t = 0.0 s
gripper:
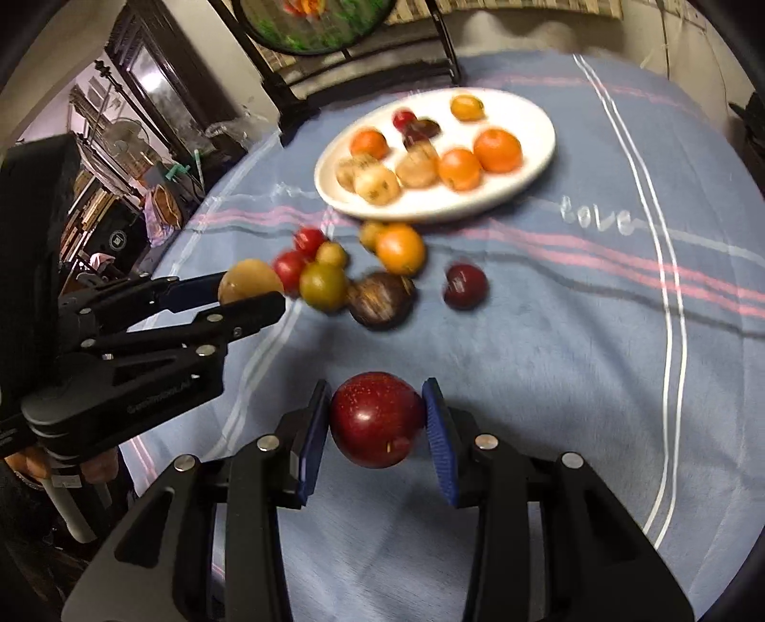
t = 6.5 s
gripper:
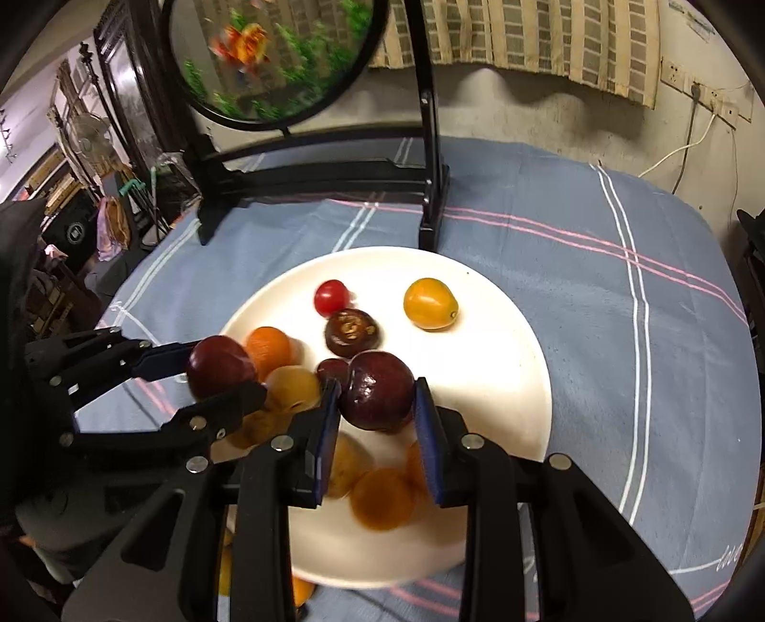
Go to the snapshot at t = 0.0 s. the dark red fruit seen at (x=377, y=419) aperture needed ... 3 centimeters
